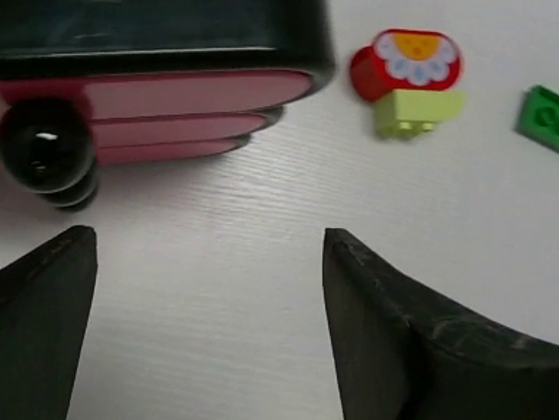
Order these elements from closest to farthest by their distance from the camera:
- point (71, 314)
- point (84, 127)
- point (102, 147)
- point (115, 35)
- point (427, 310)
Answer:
1. point (427, 310)
2. point (71, 314)
3. point (115, 35)
4. point (84, 127)
5. point (102, 147)

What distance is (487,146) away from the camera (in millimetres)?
402

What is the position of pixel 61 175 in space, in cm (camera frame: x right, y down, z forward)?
(-6.8, -1.1, 17.3)

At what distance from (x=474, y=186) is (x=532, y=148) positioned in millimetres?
55

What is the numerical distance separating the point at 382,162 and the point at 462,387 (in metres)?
0.323

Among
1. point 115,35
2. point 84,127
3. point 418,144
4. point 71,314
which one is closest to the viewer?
point 71,314

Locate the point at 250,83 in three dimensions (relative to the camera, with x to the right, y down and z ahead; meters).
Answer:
(-0.010, -0.041, 0.183)

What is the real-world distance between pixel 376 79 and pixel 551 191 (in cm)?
15.9

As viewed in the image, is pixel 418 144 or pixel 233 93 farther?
pixel 418 144

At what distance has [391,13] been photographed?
1.272ft

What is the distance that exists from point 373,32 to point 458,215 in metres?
0.134

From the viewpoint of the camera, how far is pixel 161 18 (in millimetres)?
157

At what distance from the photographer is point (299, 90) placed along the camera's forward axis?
0.657 feet

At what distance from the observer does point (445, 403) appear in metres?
0.068

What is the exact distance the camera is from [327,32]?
0.182 m

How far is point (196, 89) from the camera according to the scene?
18.1 cm

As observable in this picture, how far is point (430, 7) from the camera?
397 mm

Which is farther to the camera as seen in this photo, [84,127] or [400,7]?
[400,7]

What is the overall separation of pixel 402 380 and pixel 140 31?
11.7 centimetres

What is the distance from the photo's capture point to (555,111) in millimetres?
407

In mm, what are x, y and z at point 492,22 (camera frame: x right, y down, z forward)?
(151, -134, 411)

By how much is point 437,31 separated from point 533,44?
0.077m
